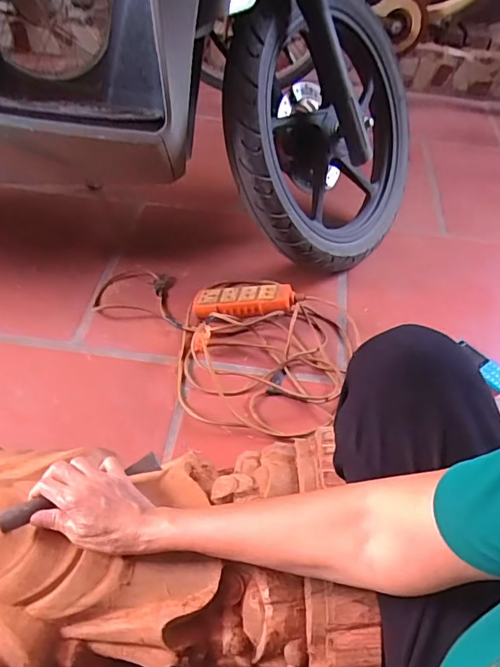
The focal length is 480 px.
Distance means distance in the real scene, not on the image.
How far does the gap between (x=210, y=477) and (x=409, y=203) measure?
90.5cm

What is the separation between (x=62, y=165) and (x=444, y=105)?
1.594m

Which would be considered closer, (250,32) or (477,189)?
(250,32)

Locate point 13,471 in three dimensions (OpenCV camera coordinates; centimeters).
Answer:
(-28.1, 16.5, 55.2)

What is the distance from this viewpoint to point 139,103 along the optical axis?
0.867 metres

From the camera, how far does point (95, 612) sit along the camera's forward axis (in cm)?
45.8

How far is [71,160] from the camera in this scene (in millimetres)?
800

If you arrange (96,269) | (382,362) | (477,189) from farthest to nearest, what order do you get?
1. (477,189)
2. (96,269)
3. (382,362)

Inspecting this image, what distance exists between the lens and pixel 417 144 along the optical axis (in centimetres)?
154.2

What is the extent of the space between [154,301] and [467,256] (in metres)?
0.760

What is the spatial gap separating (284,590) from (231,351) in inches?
21.07

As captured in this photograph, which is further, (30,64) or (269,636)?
(30,64)

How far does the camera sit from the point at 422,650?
0.360 m

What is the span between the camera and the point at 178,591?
0.456 metres

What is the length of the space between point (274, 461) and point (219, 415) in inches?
10.51

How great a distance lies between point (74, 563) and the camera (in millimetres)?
470

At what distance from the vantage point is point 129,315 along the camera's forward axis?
0.961 metres

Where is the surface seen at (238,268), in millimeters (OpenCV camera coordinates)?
(-26, -141, 1108)

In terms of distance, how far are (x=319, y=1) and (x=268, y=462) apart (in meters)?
0.765

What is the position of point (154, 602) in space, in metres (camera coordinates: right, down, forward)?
(-0.095, 0.270, 0.455)

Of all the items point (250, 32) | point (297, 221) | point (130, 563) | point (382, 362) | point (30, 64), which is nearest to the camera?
point (382, 362)

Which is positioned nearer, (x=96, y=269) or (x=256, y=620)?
(x=256, y=620)

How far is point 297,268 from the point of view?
1091 millimetres
